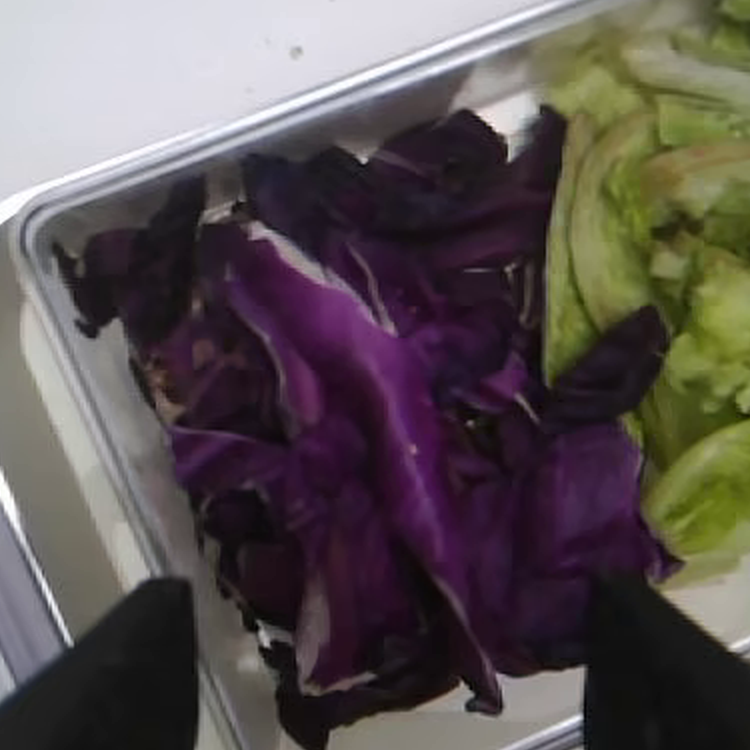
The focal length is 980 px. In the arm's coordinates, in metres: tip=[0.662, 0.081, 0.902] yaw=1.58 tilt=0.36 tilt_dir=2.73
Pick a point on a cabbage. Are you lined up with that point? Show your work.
Cabbage: at (387, 467)
Where the gripper would land: (330, 541)
Offset right in the picture ≈ 0.011 m
Offset up in the picture ≈ 0.015 m
Picture right, in the arm's axes = (cos(yaw), sin(yaw)) = (cos(1.58), sin(1.58)) = (-0.009, 1.000)
Picture up, in the arm's axes = (-sin(yaw), cos(yaw)) = (-1.000, -0.009)
Move = offset right * picture right + offset up * picture up = 0.011 * (-0.009, 1.000) + 0.015 * (-1.000, -0.009) = (-0.015, 0.011) m
New position = tip + move = (0.662, 0.081) + (-0.015, 0.011) = (0.647, 0.092) m
Length of the move = sqrt((-0.015)^2 + 0.011^2) = 0.019 m
Lined up (within 0.02 m)? 0.019 < 0.02, so yes
